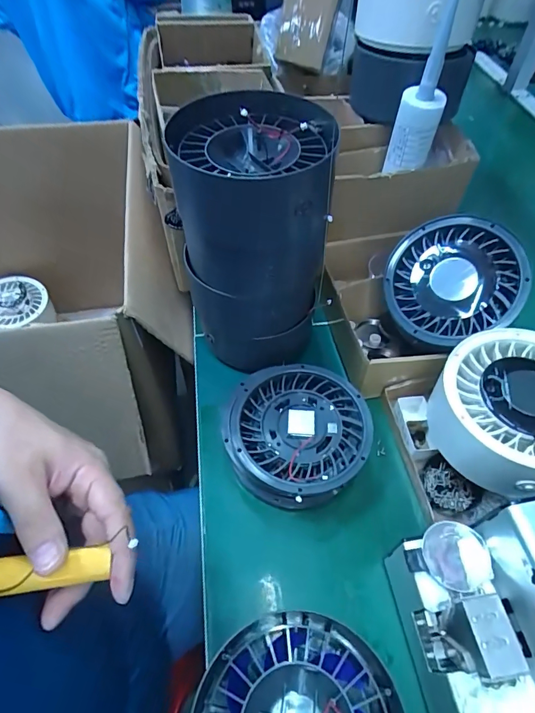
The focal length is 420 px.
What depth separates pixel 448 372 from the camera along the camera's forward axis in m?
0.380

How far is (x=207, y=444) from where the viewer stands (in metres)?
0.453

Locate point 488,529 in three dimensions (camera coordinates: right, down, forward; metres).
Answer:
(0.160, 0.125, 0.301)

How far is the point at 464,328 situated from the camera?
1.430 feet

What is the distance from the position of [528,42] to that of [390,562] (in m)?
1.026

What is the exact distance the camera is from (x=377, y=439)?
0.460m

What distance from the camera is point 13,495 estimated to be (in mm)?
269

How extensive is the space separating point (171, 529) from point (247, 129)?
1.542 feet

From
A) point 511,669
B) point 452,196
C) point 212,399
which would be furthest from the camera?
point 452,196

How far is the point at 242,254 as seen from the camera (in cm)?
34.7

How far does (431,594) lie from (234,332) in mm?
297

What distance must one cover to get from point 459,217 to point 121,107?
119.6 cm

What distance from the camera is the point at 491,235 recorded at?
1.401ft

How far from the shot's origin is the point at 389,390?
47.5cm

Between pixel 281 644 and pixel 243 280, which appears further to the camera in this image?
pixel 243 280

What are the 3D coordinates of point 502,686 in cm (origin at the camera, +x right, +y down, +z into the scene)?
(14.8, 20.8, 26.3)

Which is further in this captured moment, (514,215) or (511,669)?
(514,215)

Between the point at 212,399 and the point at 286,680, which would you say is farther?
the point at 212,399

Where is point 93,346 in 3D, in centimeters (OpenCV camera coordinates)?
(-19.5, -1.2, 46.7)

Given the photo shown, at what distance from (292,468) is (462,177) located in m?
0.417

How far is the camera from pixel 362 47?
1.642 ft

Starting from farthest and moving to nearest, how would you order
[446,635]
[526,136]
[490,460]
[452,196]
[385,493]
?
[526,136]
[452,196]
[385,493]
[490,460]
[446,635]

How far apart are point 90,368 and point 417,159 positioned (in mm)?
452
